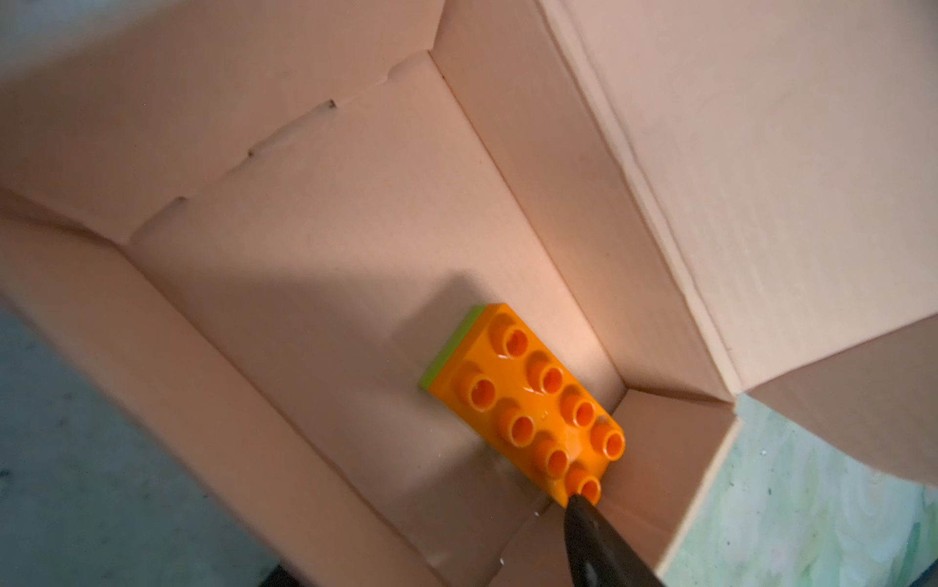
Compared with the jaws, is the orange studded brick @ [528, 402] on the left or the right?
right
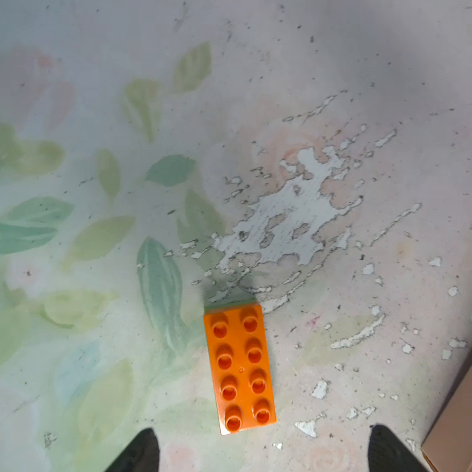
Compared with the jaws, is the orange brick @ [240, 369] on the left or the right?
left
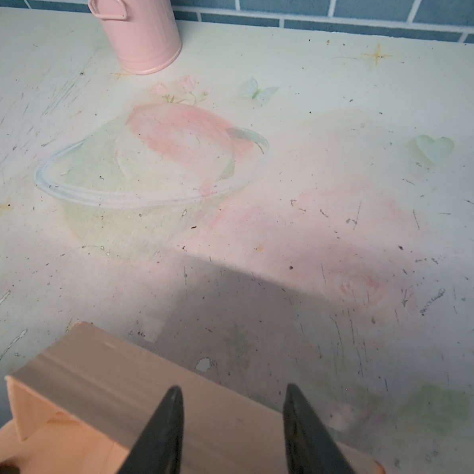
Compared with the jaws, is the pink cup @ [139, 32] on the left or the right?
left
